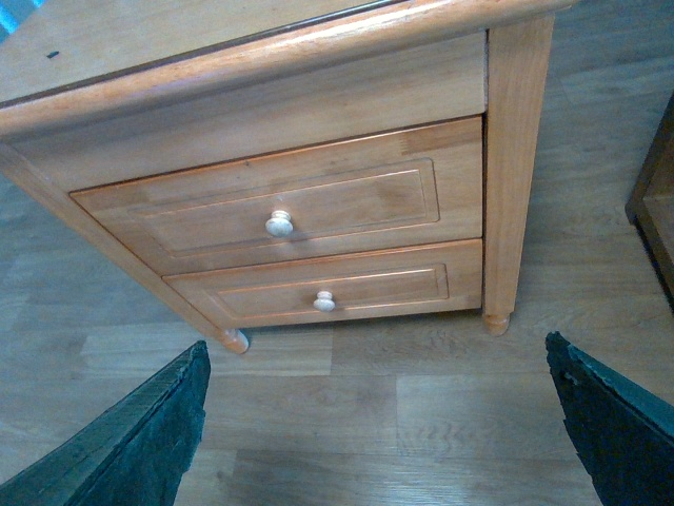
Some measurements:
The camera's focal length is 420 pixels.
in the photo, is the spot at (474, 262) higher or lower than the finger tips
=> higher
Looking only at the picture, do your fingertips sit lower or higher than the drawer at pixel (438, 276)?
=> lower
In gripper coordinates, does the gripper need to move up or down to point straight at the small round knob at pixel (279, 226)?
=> down
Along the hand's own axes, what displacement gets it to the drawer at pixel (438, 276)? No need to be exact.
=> right: 11 cm, down: 19 cm and forward: 33 cm
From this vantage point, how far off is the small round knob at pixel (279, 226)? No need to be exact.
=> roughly 39 cm
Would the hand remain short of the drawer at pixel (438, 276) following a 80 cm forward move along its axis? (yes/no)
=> no
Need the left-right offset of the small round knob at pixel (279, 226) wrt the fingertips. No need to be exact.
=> left: 6 cm
